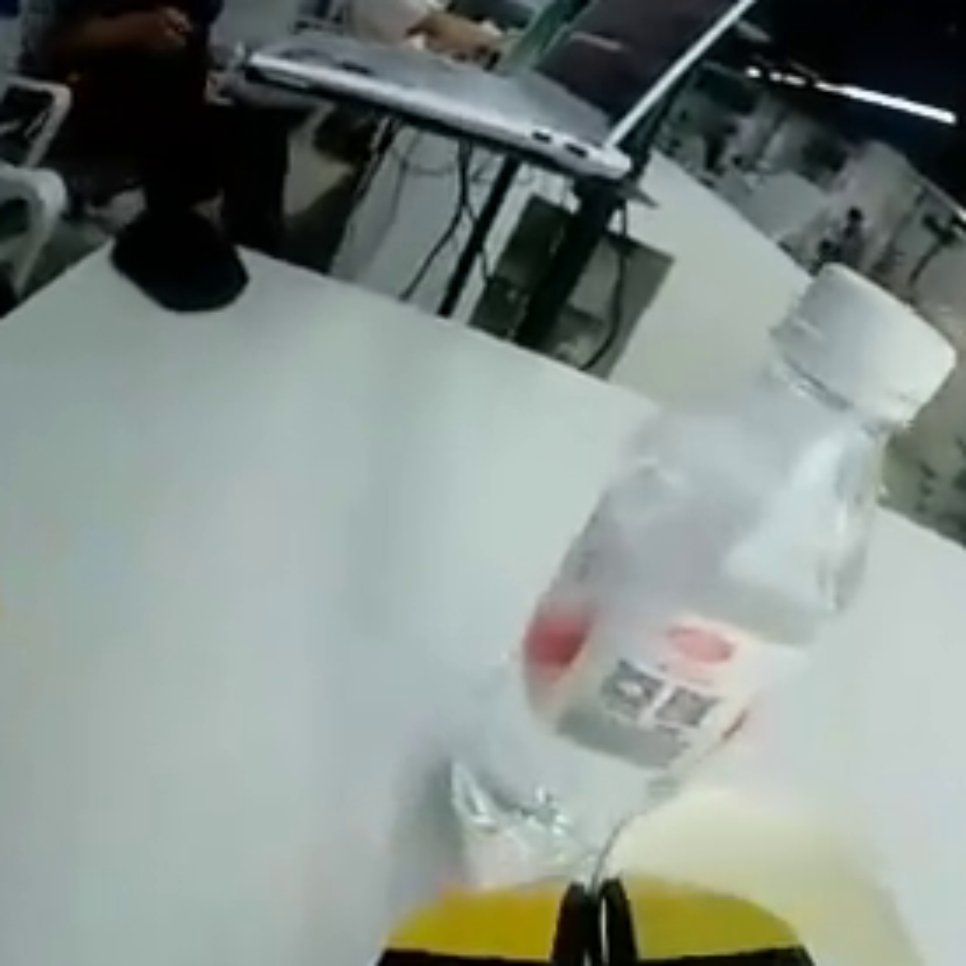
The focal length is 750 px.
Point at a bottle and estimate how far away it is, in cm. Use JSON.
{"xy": [719, 551], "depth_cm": 14.1}
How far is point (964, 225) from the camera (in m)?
4.172
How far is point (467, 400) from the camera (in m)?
0.406
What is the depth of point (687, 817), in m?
0.139
